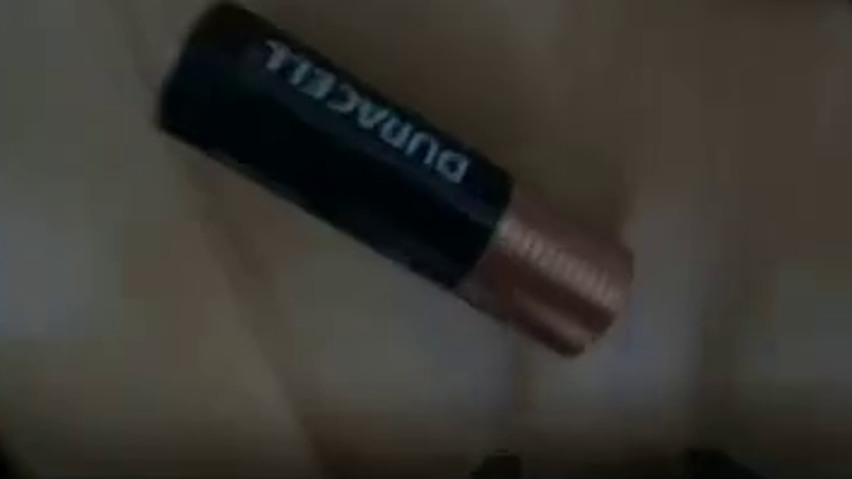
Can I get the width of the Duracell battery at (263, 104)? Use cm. My estimate is 1.3 cm.
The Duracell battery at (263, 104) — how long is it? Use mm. I make the Duracell battery at (263, 104) about 49 mm.
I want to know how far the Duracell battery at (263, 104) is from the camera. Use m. 0.071 m, roughly.
